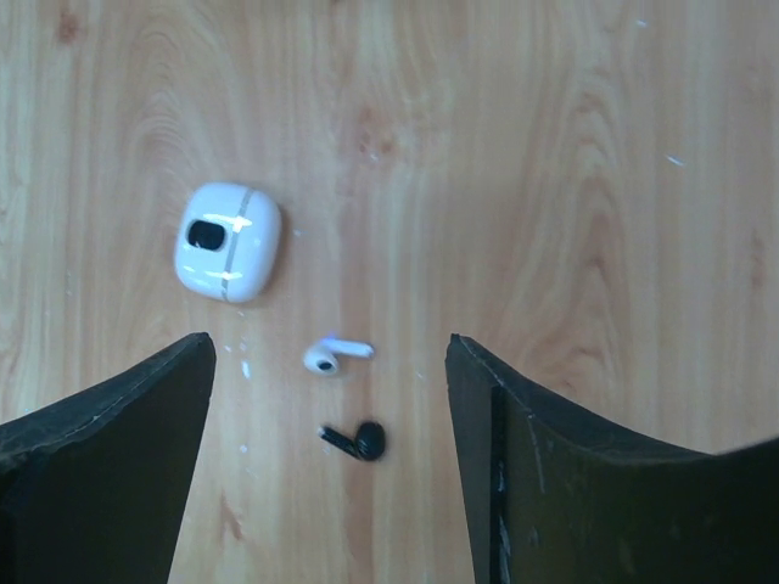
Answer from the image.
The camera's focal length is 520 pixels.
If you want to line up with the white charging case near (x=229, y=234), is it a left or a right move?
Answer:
left
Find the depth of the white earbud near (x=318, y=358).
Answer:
23.7 cm
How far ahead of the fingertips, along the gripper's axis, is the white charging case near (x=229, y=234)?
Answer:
8.4 cm
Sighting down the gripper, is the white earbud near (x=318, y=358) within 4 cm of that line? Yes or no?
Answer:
no
